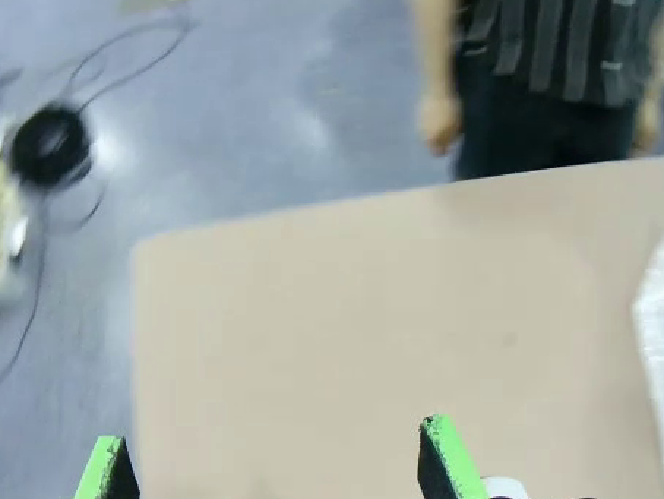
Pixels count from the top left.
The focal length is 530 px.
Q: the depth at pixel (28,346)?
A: 4.9 feet, roughly.
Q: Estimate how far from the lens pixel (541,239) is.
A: Pixel (541,239) sits about 1.8 feet away.
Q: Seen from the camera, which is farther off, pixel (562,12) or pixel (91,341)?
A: That's pixel (91,341).
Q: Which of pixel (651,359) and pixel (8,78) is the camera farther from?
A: Farther: pixel (8,78)
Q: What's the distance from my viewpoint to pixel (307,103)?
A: The camera is 6.1 feet from pixel (307,103).
